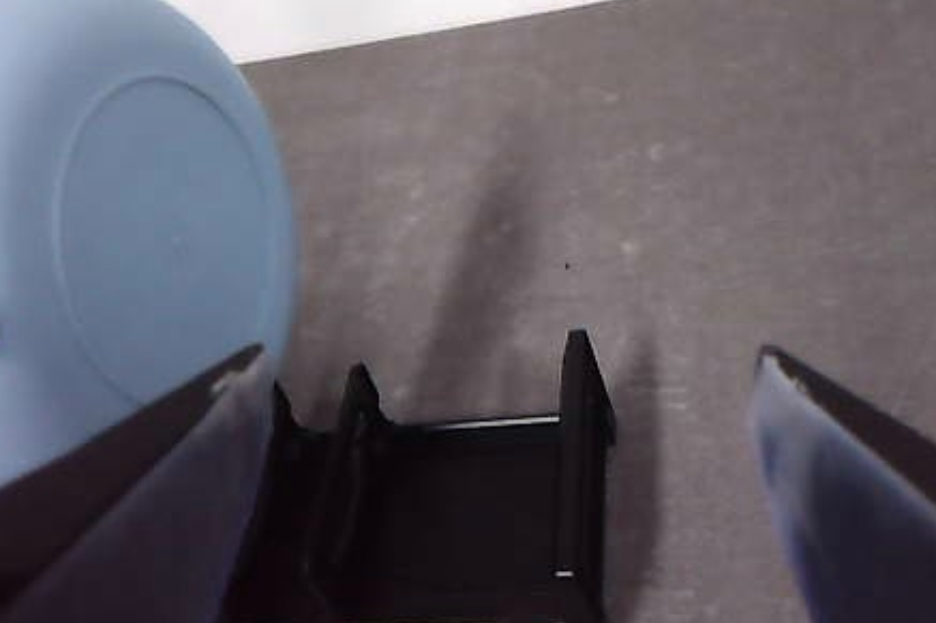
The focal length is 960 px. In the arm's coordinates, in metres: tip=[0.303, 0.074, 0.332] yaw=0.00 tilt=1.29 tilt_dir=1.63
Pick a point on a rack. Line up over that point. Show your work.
Rack: at (455, 495)
Going straight down, the gripper lands: below the picture
Gap right in the picture ≈ -0.094 m
Gap up in the picture ≈ 0.197 m
Picture right, in the arm's axes = (cos(yaw), sin(yaw)) = (cos(0.00), sin(0.00)) = (1.000, 0.000)
Picture up, in the arm's axes = (-sin(yaw), cos(yaw)) = (0.000, 1.000)
Move = gap right · picture right + gap up · picture up = -0.094 · (1.000, 0.000) + 0.197 · (0.000, 1.000) = (-0.094, 0.197) m
Goal = tip + move = (0.303, 0.074) + (-0.094, 0.197) = (0.209, 0.271) m
Distance to move = √((-0.094)² + 0.197²) = 0.218 m
Lined up before moving (within 0.02 m)? 0.218 ≥ 0.02, so no
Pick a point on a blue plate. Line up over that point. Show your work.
Blue plate: at (82, 210)
Going straight down, the gripper lands: below the picture
Gap right in the picture ≈ -0.148 m
Gap up in the picture ≈ 0.142 m
Picture right, in the arm's axes = (cos(yaw), sin(yaw)) = (cos(0.00), sin(0.00)) = (1.000, 0.000)
Picture up, in the arm's axes = (-sin(yaw), cos(yaw)) = (0.000, 1.000)
Move = gap right · picture right + gap up · picture up = -0.148 · (1.000, 0.000) + 0.142 · (0.000, 1.000) = (-0.148, 0.142) m
Goal = tip + move = (0.303, 0.074) + (-0.148, 0.142) = (0.155, 0.216) m
Distance to move = √((-0.148)² + 0.142²) = 0.205 m
Lined up before moving (within 0.02 m)? 0.205 ≥ 0.02, so no
